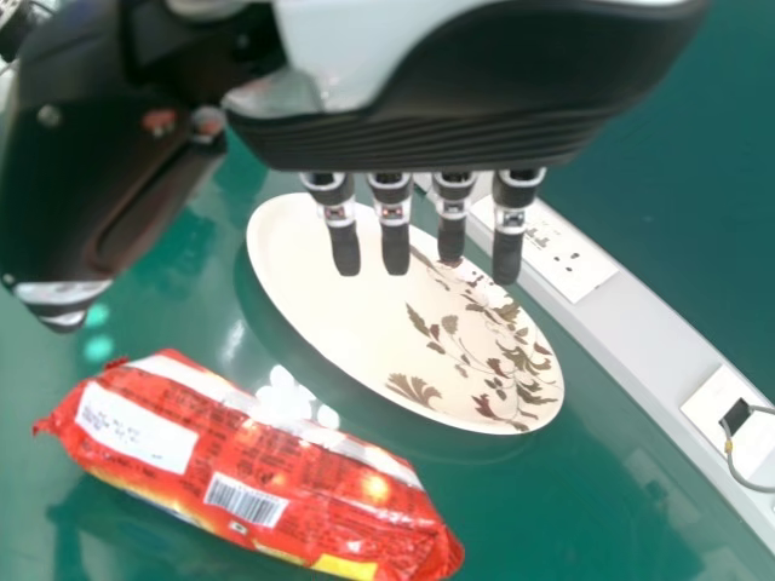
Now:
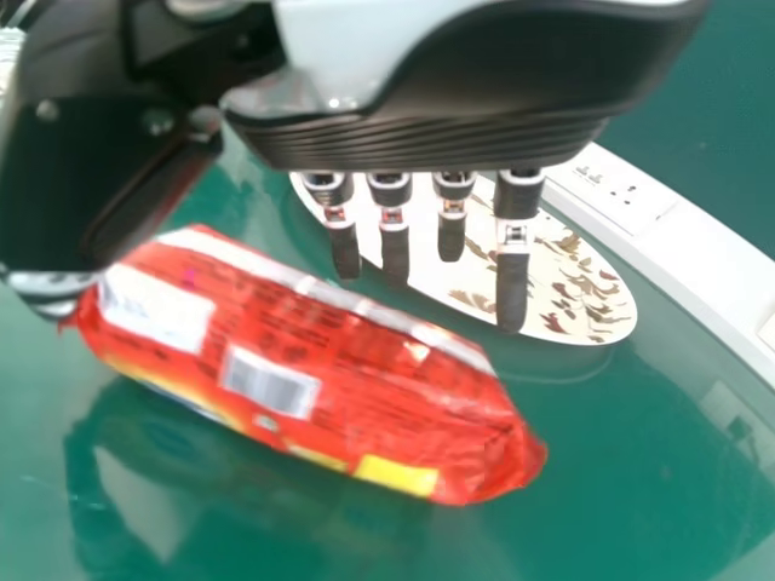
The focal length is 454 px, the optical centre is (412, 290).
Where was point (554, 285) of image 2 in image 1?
[489, 361]
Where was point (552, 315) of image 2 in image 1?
[484, 396]
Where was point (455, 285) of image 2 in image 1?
[397, 368]
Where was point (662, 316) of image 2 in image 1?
[593, 384]
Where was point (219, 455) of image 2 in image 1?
[188, 548]
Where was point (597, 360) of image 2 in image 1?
[521, 440]
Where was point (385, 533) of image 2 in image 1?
out of view
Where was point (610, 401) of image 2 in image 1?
[529, 483]
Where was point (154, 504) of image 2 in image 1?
out of view
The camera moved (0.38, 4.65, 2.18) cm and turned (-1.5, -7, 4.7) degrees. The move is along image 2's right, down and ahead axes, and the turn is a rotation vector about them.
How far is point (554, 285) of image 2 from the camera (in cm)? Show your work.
In image 1: (489, 361)
Lens distortion: small
Corrected for the turn = (489, 361) rotated by (1.5, 7, -4.7) degrees = (552, 342)
Parallax in y = 342 - 285 = 57 px
Pixels from centre = 342 - 290 = 52 px
Depth = (focal length * move down - pixels from centre * move ahead) / parallax = (454 * 4.65 - 52 * 2.18) / 57 = (2111.1 - 113.36) / 57 = 1997.74 / 57 = 35.0 cm
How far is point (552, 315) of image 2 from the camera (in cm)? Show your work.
In image 1: (484, 396)
Lens distortion: small
Corrected for the turn = (484, 396) rotated by (1.5, 7, -4.7) degrees = (550, 378)
Parallax in y = 378 - 315 = 63 px
Pixels from centre = 378 - 290 = 88 px
Depth = (focal length * move down - pixels from centre * move ahead) / parallax = (454 * 4.65 - 88 * 2.18) / 63 = (2111.1 - 191.84) / 63 = 1919.26 / 63 = 30.5 cm
